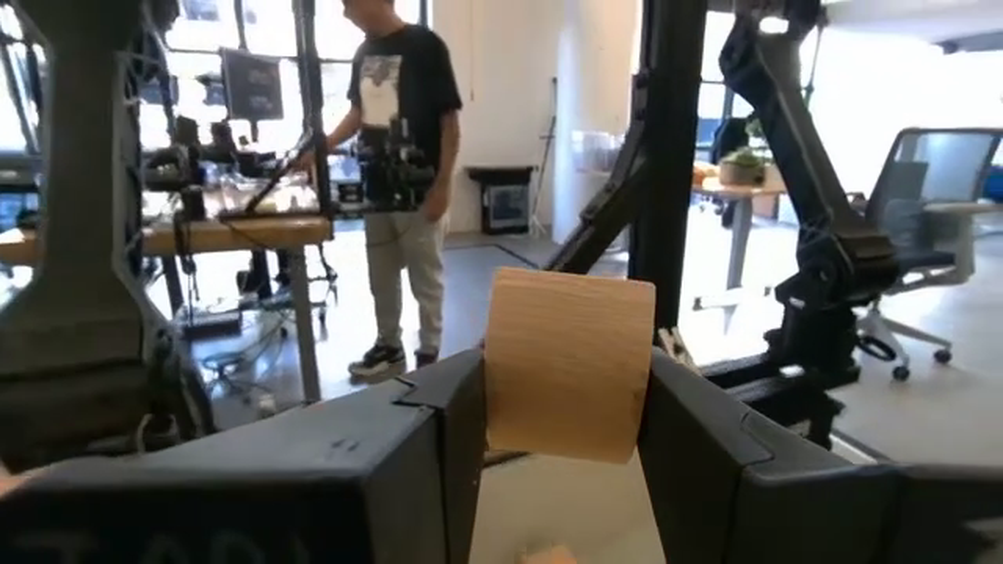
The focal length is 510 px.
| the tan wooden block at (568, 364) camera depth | 9.6 centimetres |
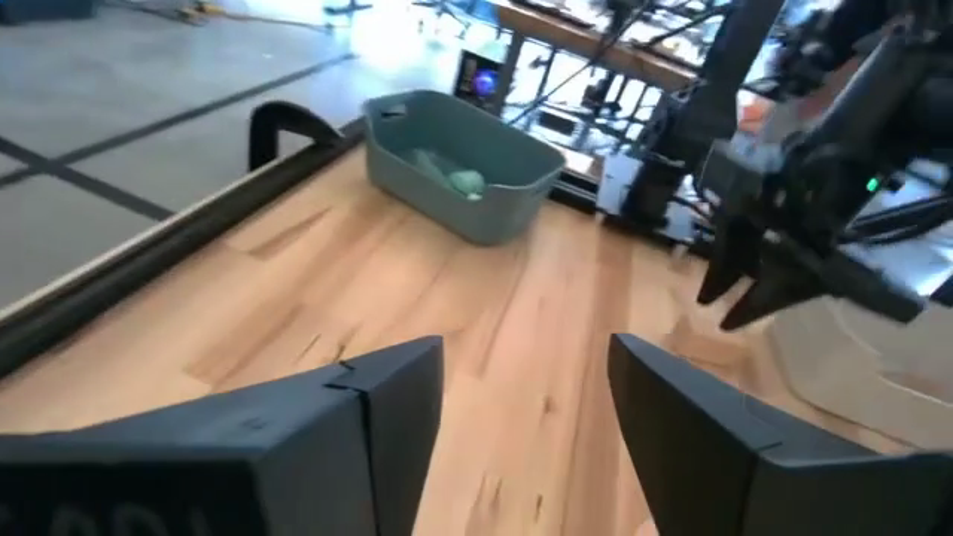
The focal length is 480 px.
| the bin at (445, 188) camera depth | 47.3 centimetres |
